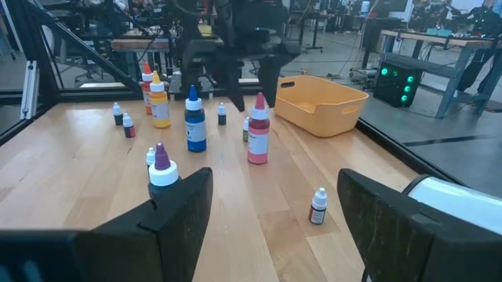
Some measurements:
Suppose a tracker confused the two and placed the yellow bottle at column 158, row 94 at the pink-red bottle at column 259, row 118's location. In the image, is its error toward the right or left?
=> right
Sweeping across the image from its left edge, which of the tiny bottle at column 319, row 200 or the yellow bottle at column 158, row 94 would the gripper draw level with first?
=> the yellow bottle
After applying np.flipud to the image, which would appear higher, the pink-red bottle at column 259, row 118 or the tiny bottle at column 319, row 200?
=> the tiny bottle
